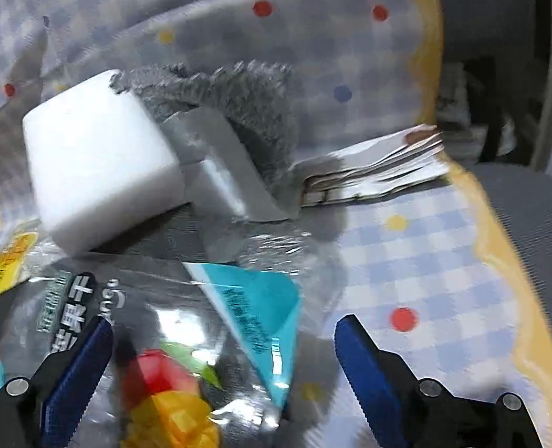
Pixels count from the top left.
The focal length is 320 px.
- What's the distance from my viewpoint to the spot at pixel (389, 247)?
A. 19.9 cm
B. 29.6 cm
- A
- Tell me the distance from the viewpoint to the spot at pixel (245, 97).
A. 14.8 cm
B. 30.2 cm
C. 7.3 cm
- A
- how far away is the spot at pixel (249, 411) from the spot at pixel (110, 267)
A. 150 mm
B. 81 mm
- B
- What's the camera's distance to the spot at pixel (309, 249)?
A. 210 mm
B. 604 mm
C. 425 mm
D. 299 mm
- A
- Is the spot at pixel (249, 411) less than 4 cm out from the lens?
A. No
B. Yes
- A
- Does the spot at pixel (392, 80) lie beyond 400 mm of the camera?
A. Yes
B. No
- B
